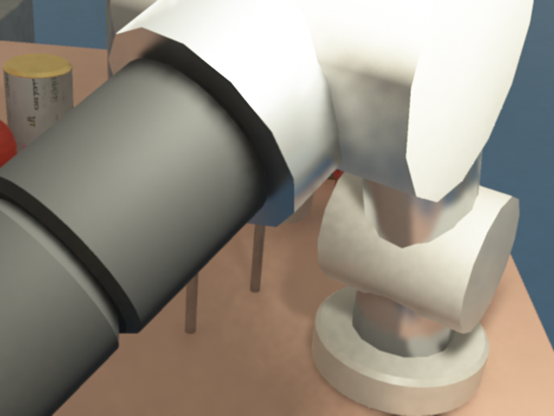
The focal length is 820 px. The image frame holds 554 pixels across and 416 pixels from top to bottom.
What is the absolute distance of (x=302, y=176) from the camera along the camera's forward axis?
24.7cm

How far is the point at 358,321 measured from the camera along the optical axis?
63.2 cm

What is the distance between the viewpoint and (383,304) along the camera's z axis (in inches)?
23.72

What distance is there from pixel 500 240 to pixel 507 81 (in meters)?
0.296

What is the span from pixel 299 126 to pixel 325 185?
0.703m

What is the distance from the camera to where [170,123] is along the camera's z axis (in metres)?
0.229

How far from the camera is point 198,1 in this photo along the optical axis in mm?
244

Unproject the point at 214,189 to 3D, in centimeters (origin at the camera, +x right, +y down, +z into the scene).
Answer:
(-1.8, -0.5, 23.3)

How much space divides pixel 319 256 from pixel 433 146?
352mm

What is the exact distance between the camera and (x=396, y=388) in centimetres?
59.3

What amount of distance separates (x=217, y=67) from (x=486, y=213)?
0.363 meters

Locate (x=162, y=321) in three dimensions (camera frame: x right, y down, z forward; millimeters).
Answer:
(-97, 96, 686)

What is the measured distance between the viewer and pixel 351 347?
24.40 inches

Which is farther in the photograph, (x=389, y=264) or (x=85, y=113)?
(x=389, y=264)

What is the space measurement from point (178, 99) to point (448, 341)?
44.7 cm

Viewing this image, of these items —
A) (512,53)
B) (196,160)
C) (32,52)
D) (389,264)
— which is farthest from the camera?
(32,52)

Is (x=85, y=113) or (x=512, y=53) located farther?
(x=512, y=53)

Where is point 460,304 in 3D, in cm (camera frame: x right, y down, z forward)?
(12.4, 6.5, 55.2)

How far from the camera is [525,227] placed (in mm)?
2230

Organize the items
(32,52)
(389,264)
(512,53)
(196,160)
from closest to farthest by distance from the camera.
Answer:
(196,160)
(512,53)
(389,264)
(32,52)

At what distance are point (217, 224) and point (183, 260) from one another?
1.5 cm

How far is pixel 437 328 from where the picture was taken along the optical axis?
0.607 meters
